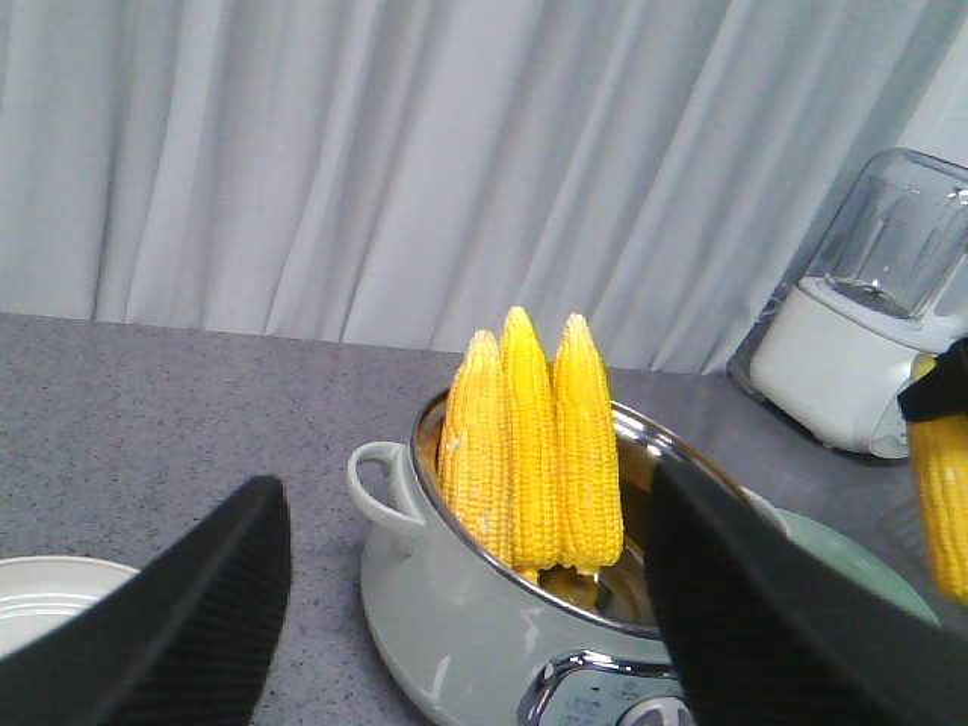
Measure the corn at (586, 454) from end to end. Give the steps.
Physical size ≈ 18.4 cm
Opposite edges: (579, 314), (593, 574)
Size in pixels = √((593 − 579)² + (574 − 314)²) = 260 px
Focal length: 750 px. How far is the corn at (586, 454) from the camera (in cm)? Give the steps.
Distance = focal length × physical size / size in pixels = 750 × 18.4 / 260 = 53.1 cm
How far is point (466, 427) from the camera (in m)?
0.469
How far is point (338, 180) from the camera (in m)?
0.723
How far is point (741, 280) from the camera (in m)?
1.016
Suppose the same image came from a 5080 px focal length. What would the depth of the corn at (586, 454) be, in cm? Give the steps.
Distance = focal length × physical size / size in pixels = 5080 × 18.4 / 260 = 359.5 cm
